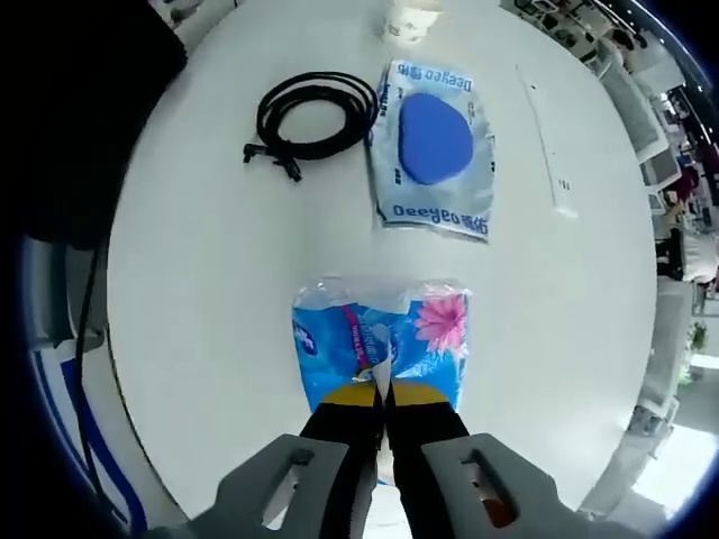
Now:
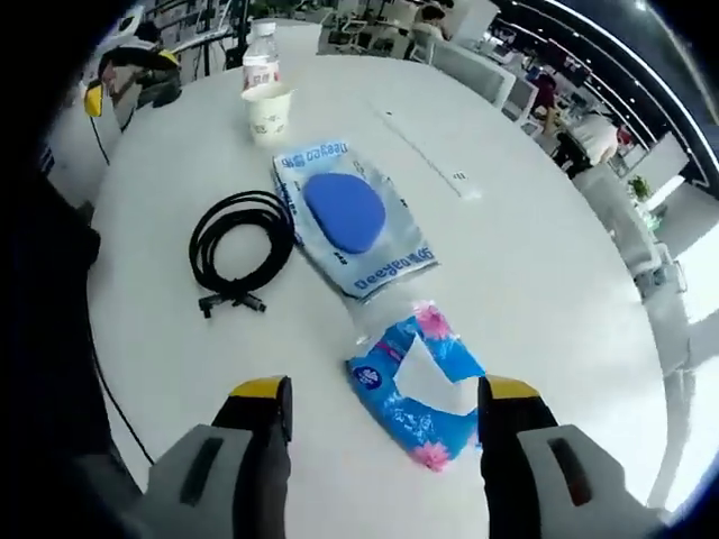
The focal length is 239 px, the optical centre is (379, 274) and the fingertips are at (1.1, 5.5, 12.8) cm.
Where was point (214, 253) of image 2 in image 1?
[286, 112]
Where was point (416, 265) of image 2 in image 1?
[463, 228]
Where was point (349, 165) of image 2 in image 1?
[463, 103]
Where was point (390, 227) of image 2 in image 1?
[464, 179]
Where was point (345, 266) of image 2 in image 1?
[396, 186]
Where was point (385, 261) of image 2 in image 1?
[437, 205]
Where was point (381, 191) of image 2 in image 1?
[478, 143]
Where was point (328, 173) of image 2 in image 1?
[438, 98]
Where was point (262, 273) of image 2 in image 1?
[316, 148]
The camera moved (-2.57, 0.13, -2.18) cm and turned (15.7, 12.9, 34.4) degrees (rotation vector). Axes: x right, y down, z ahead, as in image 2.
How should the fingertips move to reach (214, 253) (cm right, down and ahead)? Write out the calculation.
Match in image 1: (286, 112)
Lens distortion: too large to triangulate
Depth: about 19.8 cm
Right of the camera: about -16.7 cm
Down from the camera: about -2.1 cm
From the fingertips = (right, down, depth) - fingertips = (-16.7, -2.1, 19.8) - (1.1, 5.5, 12.8) = (-17.8, -7.6, 7.0) cm
Between the fingers? no
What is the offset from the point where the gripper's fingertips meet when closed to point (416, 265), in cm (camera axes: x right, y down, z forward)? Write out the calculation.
Match in image 1: (463, 228)
Lens distortion: too large to triangulate
Depth: about 23.5 cm
Right of the camera = (x - centre x) * depth / focal length = (416 - 379) * 23.5 / 239 = 3.6 cm
Down from the camera = (y - centre y) * depth / focal length = (265 - 274) * 23.5 / 239 = -0.9 cm
From the fingertips = (right, down, depth) - fingertips = (3.6, -0.9, 23.5) - (1.1, 5.5, 12.8) = (2.5, -6.4, 10.7) cm
Between the fingers? no
